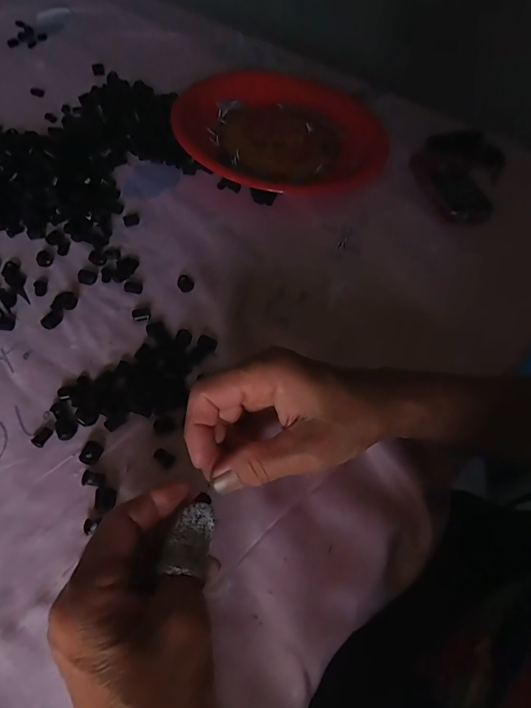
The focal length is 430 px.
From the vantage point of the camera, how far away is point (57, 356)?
0.35 meters

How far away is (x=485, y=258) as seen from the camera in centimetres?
46.5

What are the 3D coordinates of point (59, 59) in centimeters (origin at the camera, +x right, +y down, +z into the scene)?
(-30.1, -43.0, 62.7)

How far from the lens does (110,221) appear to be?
0.44 metres

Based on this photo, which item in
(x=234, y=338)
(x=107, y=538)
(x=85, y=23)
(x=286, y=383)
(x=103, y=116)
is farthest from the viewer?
(x=85, y=23)

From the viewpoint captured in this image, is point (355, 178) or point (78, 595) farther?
point (355, 178)

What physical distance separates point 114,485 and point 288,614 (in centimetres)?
13.9

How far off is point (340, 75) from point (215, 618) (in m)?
0.76

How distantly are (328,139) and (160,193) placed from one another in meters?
0.24

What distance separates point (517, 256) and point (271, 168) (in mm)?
292

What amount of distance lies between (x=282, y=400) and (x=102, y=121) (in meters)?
0.48

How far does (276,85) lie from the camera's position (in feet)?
1.94

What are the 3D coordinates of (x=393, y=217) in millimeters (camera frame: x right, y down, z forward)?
(138, -147, 462)

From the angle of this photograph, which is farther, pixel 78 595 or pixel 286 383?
pixel 286 383

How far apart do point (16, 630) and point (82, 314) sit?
23.4 cm

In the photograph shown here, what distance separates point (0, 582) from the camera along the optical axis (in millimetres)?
257

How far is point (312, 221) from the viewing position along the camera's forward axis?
462 mm

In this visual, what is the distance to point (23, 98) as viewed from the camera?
0.57 m

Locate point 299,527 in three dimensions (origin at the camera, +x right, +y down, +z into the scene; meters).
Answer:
(0.022, 0.113, 0.279)

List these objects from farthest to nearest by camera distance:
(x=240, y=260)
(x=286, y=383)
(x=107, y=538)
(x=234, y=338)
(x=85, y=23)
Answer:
(x=85, y=23) → (x=240, y=260) → (x=234, y=338) → (x=286, y=383) → (x=107, y=538)

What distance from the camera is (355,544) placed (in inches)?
10.78

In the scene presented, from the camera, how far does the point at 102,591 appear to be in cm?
18.7

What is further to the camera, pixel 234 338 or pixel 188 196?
pixel 188 196
